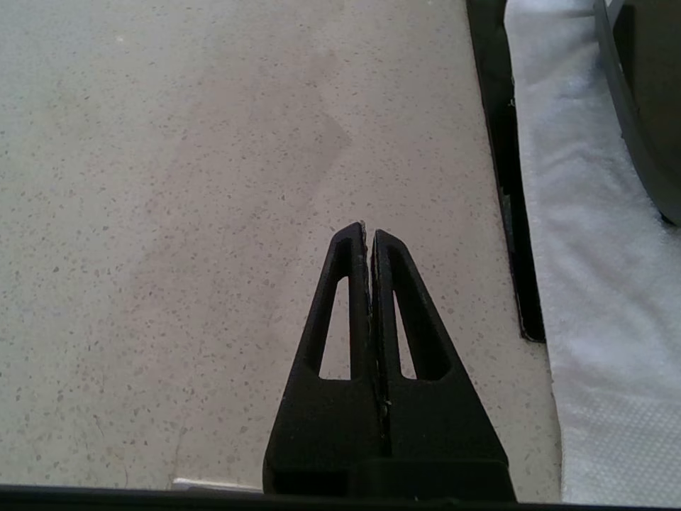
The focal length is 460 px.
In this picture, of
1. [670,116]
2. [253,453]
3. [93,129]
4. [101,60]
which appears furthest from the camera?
[101,60]

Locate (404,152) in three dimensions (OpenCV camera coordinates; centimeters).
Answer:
(5.4, -8.8, 40.0)

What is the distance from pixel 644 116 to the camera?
0.331m

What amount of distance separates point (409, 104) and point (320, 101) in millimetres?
83

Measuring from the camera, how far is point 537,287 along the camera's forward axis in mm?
333

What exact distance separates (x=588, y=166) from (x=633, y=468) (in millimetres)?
231

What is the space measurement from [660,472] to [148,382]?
311 millimetres

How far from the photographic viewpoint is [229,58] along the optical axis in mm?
453

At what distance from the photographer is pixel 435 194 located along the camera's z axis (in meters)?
0.378

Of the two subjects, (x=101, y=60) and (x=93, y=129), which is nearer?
(x=93, y=129)

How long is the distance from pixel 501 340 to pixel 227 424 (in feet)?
0.613

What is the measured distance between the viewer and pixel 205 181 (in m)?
0.368

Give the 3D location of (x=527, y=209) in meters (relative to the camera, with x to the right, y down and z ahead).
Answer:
(0.146, -0.036, 0.368)

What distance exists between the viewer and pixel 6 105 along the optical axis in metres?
0.397

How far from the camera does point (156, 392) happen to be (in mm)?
279

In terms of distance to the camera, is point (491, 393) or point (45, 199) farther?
point (45, 199)

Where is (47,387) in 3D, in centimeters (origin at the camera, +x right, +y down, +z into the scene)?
(-18.3, 8.3, 27.5)

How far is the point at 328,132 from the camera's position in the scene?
1.338 ft

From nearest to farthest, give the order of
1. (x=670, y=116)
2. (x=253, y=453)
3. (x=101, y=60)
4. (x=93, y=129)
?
(x=253, y=453) → (x=670, y=116) → (x=93, y=129) → (x=101, y=60)

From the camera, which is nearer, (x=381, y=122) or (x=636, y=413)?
(x=636, y=413)

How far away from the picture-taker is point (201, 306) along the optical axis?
311 millimetres

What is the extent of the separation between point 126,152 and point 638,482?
42.8 centimetres

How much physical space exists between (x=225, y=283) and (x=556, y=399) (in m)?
0.231
